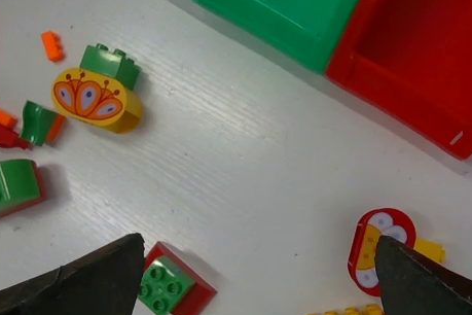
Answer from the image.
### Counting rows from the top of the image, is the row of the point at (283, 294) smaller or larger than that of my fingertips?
The row number is larger for the point at (283, 294).

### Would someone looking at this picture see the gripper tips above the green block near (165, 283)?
Yes.

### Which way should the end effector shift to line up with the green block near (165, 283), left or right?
My answer: left.

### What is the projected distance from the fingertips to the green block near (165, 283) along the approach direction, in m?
Roughly 0.055 m.

